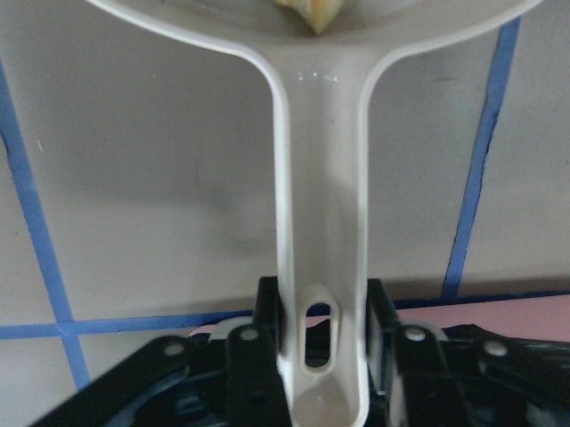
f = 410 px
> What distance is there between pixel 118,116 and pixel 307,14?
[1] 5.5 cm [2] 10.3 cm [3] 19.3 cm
2
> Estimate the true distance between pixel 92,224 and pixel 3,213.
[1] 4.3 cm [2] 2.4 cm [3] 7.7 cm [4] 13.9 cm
1
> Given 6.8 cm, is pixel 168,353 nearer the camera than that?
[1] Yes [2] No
2
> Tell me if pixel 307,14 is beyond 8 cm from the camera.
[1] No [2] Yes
2
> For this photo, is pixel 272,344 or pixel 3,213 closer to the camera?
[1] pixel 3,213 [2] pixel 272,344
2
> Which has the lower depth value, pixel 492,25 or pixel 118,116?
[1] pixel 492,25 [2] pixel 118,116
1
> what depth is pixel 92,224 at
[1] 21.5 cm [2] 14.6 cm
1
